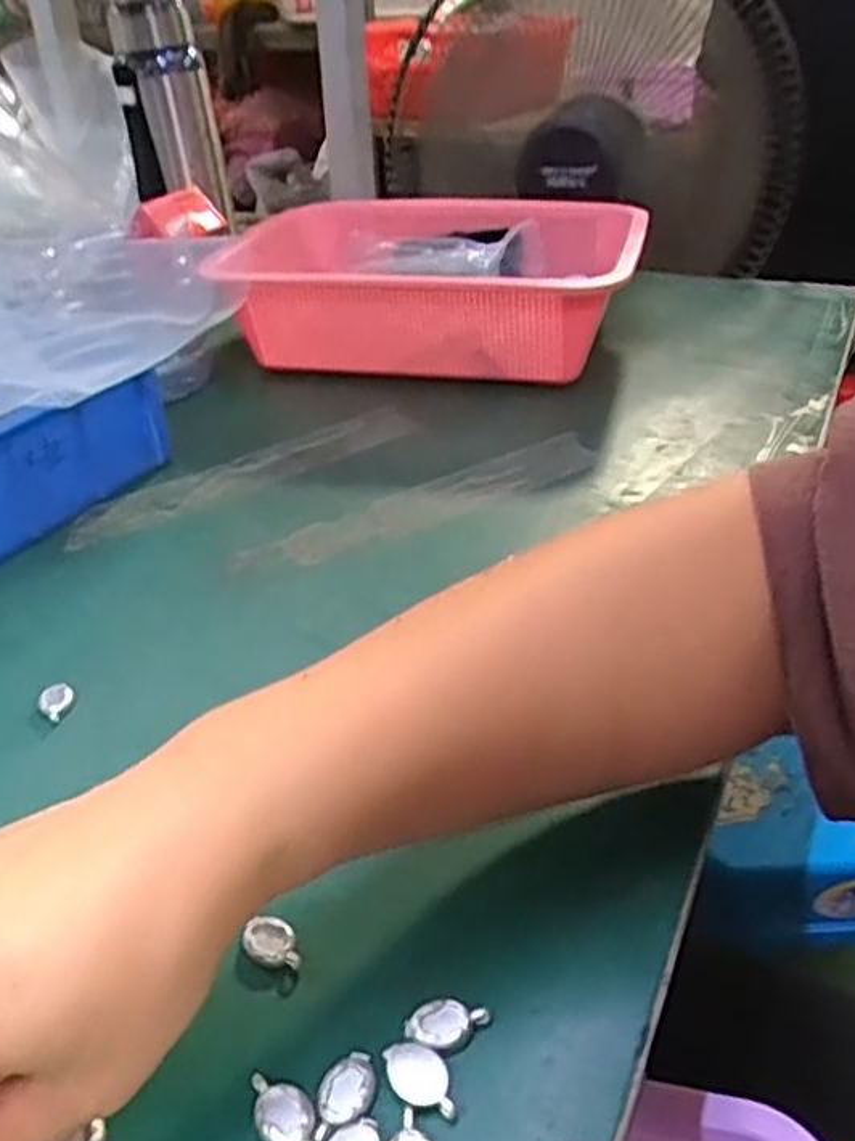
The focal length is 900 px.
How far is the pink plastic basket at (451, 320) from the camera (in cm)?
68.7
